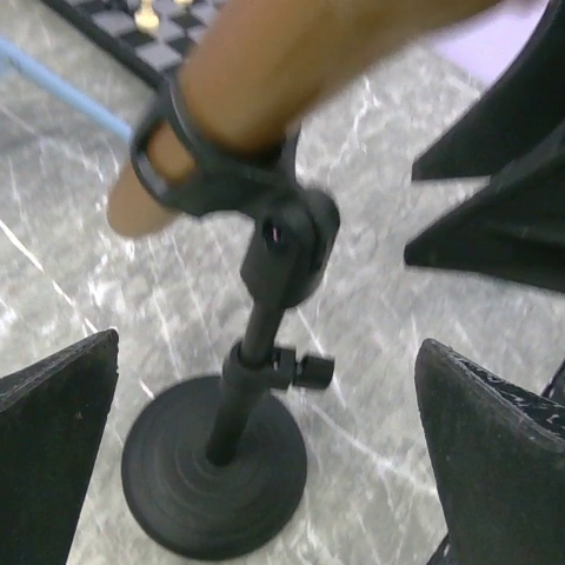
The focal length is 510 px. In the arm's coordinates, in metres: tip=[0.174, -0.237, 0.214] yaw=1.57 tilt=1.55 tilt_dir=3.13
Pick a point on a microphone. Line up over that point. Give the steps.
Microphone: at (296, 59)
Going straight down, the gripper lands at: (206, 510)
Offset right in the picture ≈ -0.008 m (measured in the arm's xy plane; from this camera angle, the point appears right of the landing spot)
Offset up in the picture ≈ 0.027 m
Picture right, in the arm's axes = (cos(yaw), sin(yaw)) = (cos(1.57), sin(1.57)) = (0.001, 1.000)
Picture up, in the arm's axes = (-sin(yaw), cos(yaw)) = (-1.000, 0.001)
Move = offset right * picture right + offset up * picture up = -0.008 * (0.001, 1.000) + 0.027 * (-1.000, 0.001) = (-0.027, -0.008) m
Target = tip + move = (0.174, -0.237) + (-0.027, -0.008) = (0.147, -0.245) m
Length of the move = sqrt((-0.027)^2 + (-0.008)^2) = 0.028 m
Already lined up (within 0.02 m)? 0.028 >= 0.02, so no
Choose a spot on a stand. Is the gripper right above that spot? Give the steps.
Stand: at (213, 477)
Going straight down, the gripper lands at: (206, 510)
Offset right in the picture ≈ 0.002 m
Offset up in the picture ≈ 0.019 m
Picture right, in the arm's axes = (cos(yaw), sin(yaw)) = (cos(1.57), sin(1.57)) = (0.001, 1.000)
Picture up, in the arm's axes = (-sin(yaw), cos(yaw)) = (-1.000, 0.001)
Move = offset right * picture right + offset up * picture up = 0.002 * (0.001, 1.000) + 0.019 * (-1.000, 0.001) = (-0.019, 0.002) m
Target = tip + move = (0.174, -0.237) + (-0.019, 0.002) = (0.155, -0.235) m
Length of the move = sqrt((-0.019)^2 + 0.002^2) = 0.019 m
Lined up (within 0.02 m)? 0.019 < 0.02, so yes
